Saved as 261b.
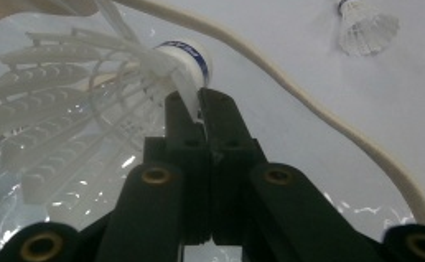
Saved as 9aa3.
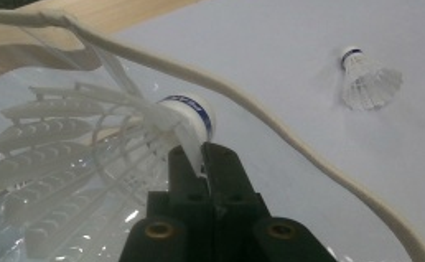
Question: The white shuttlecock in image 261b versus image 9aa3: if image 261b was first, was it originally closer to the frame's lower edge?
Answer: no

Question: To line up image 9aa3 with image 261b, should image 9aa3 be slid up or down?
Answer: up

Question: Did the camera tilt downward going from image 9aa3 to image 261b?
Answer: yes

